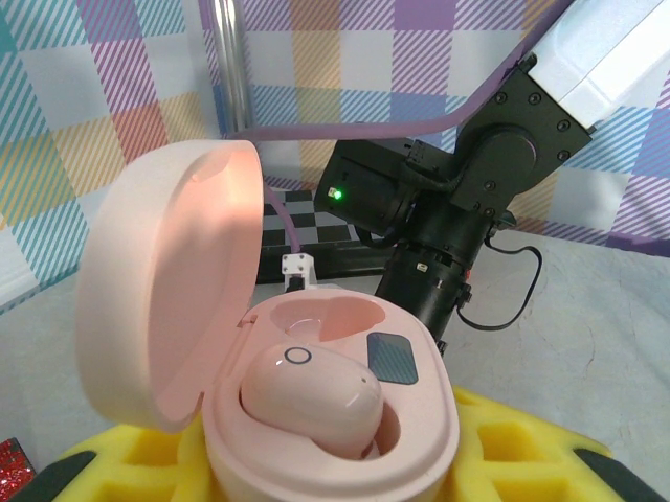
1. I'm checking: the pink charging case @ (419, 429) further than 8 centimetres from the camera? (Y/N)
N.
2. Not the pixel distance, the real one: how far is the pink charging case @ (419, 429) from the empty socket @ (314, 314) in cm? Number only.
4.1
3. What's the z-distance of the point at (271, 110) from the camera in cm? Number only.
76.2
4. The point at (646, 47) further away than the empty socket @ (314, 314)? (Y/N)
Y.
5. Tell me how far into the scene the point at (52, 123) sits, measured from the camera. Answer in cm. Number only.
49.5
